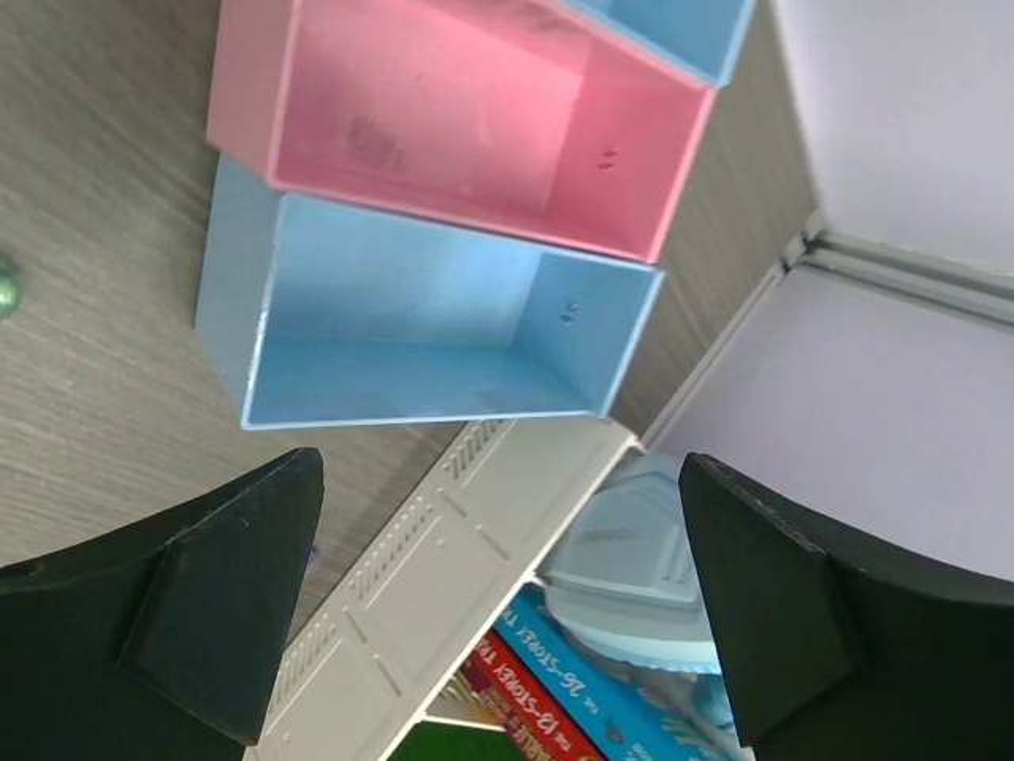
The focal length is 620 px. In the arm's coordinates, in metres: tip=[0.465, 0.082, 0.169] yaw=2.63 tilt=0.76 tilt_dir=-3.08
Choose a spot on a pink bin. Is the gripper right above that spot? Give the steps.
Pink bin: at (495, 114)
Where the gripper would land: (278, 289)
Gap right in the image ≈ 0.107 m
Gap up in the image ≈ 0.060 m
Image right, in the arm's axes = (cos(yaw), sin(yaw)) = (cos(2.63), sin(2.63)) = (-0.872, 0.490)
Image up, in the arm's axes = (-sin(yaw), cos(yaw)) = (-0.490, -0.872)
Move = gap right * image right + gap up * image up = 0.107 * (-0.872, 0.490) + 0.060 * (-0.490, -0.872) = (-0.123, 0.000) m
New position = tip + move = (0.465, 0.082) + (-0.123, 0.000) = (0.342, 0.082) m
Distance to move = sqrt((-0.123)^2 + 0.000^2) = 0.123 m
Lined up (within 0.02 m)? 0.123 >= 0.02, so no
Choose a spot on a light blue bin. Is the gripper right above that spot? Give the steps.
Light blue bin: at (346, 316)
Where the gripper would land: (278, 289)
Gap right in the image ≈ 0.028 m
Gap up in the image ≈ -0.019 m
Image right, in the arm's axes = (cos(yaw), sin(yaw)) = (cos(2.63), sin(2.63)) = (-0.872, 0.490)
Image up, in the arm's axes = (-sin(yaw), cos(yaw)) = (-0.490, -0.872)
Move = gap right * image right + gap up * image up = 0.028 * (-0.872, 0.490) + (-0.019) * (-0.490, -0.872) = (-0.015, 0.030) m
New position = tip + move = (0.465, 0.082) + (-0.015, 0.030) = (0.450, 0.112) m
Distance to move = sqrt((-0.015)^2 + 0.030^2) = 0.034 m
Lined up (within 0.02 m)? 0.034 >= 0.02, so no
